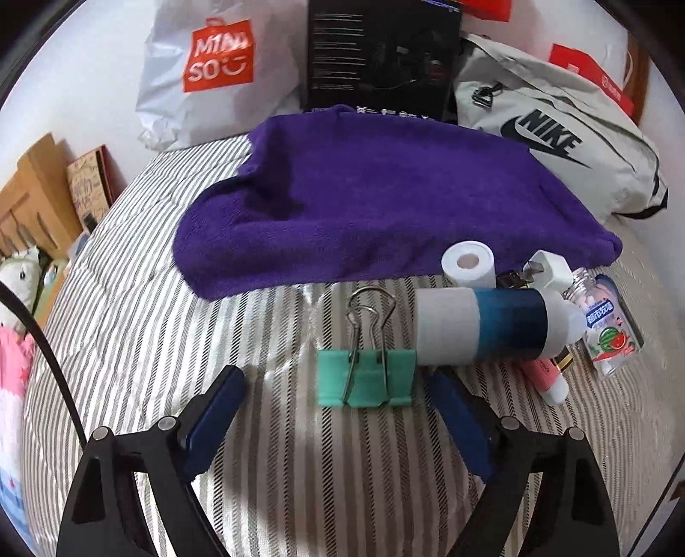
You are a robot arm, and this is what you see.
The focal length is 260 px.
Q: Would you say the spot at 533,250 sits under 4 inches away from the camera?
Options: Yes | No
A: No
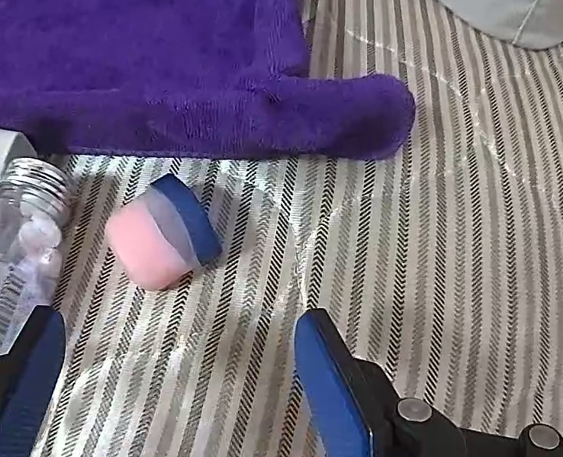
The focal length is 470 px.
Q: Would you say the spot at 417,4 sits under 5 inches away from the camera?
Options: No | Yes
A: No
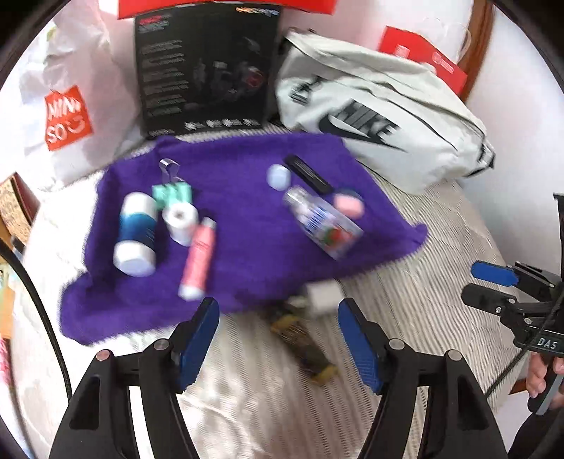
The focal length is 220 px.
Q: Would you say the spot at 221,197 sits under 4 inches away from the camera?
Options: Yes | No
A: No
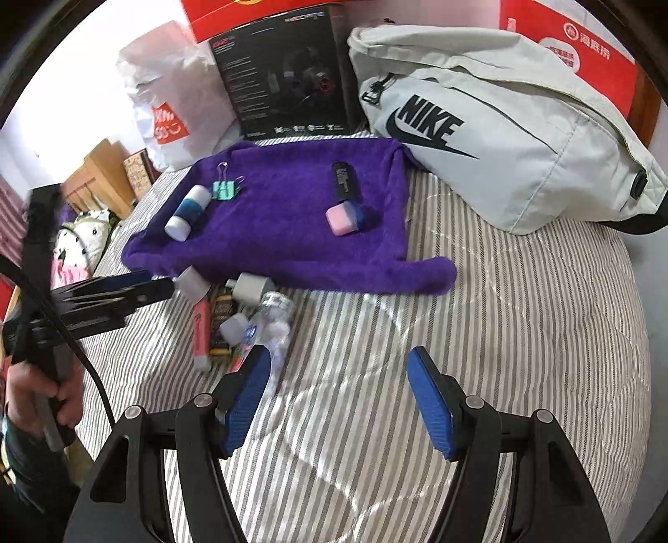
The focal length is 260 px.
Q: Would you say the spot at 346,394 sits under 18 inches away from the camera?
Options: No | Yes
A: Yes
